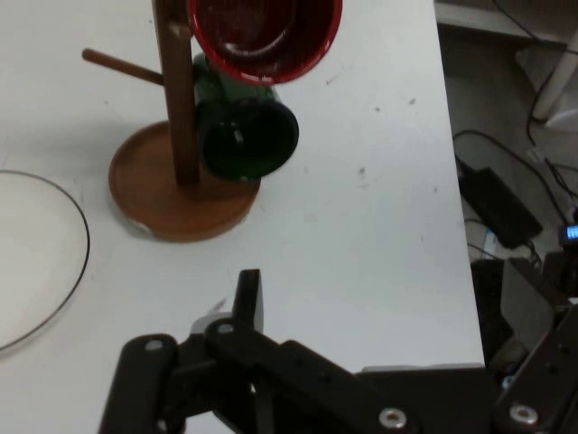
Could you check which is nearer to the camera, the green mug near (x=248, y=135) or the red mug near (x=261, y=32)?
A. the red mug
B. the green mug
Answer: A
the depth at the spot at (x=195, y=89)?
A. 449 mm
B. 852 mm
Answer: A
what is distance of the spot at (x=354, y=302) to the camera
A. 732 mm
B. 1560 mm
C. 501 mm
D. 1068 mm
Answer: C
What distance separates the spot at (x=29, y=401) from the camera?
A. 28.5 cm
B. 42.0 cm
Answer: B
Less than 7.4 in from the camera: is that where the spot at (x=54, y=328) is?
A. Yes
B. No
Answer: B
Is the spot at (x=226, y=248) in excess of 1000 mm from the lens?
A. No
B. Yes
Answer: A
